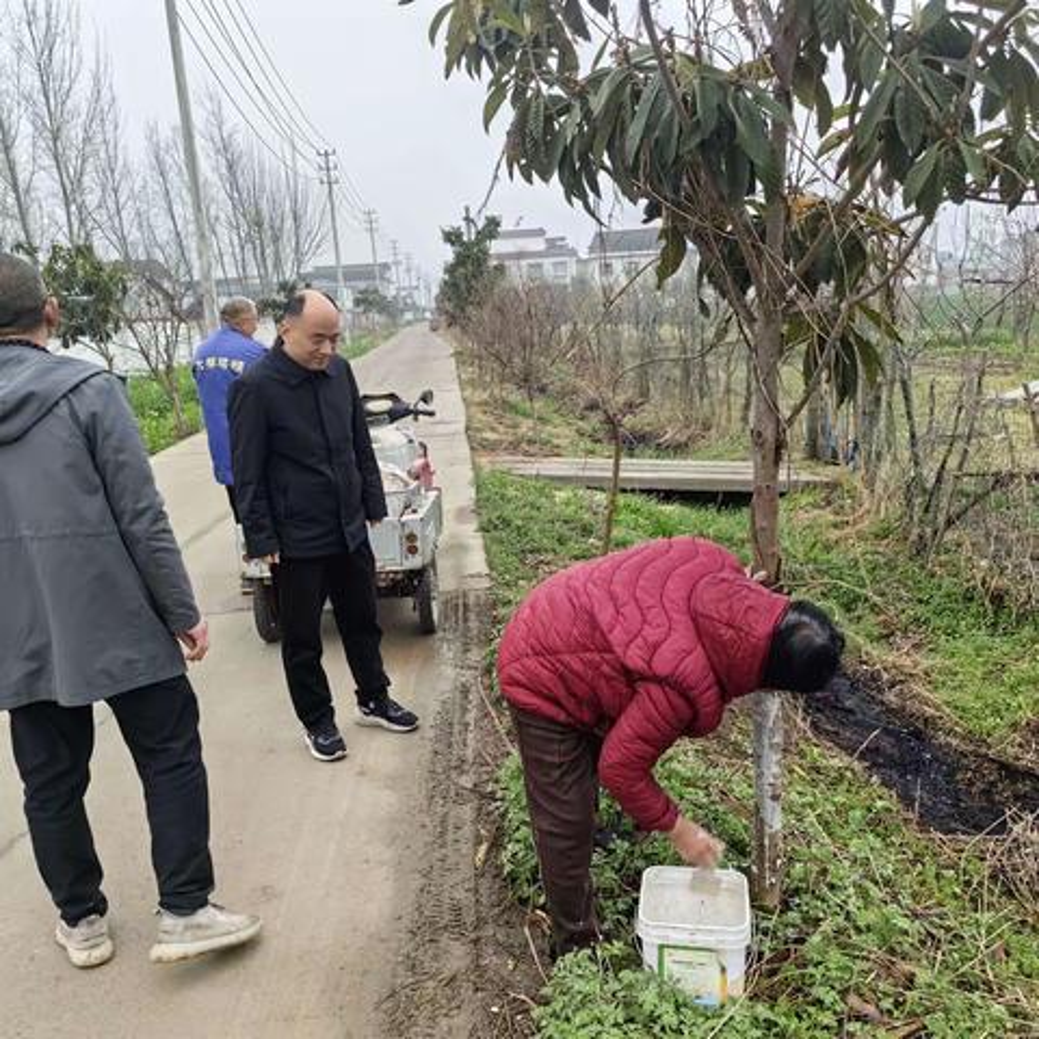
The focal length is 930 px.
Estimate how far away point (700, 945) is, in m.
2.129
